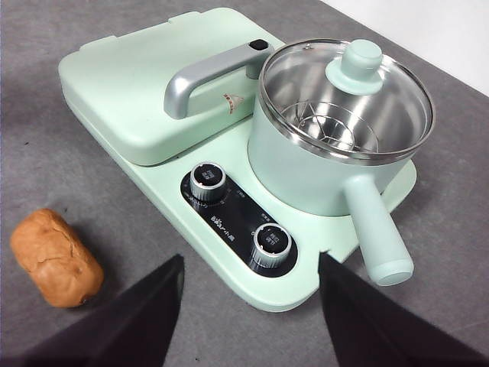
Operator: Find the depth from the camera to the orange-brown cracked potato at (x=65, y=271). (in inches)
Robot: 11.1 inches
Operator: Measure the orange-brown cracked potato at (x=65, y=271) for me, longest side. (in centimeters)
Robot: 9.0 centimeters
